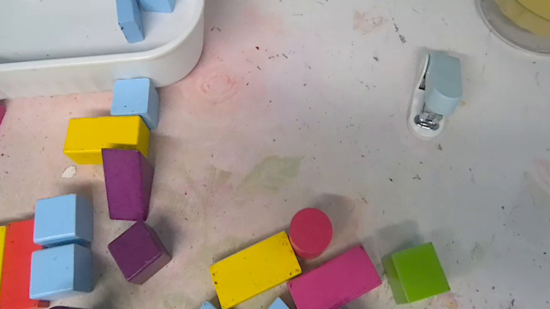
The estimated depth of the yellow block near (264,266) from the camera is 29 centimetres.
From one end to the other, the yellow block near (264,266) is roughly 6 centimetres.
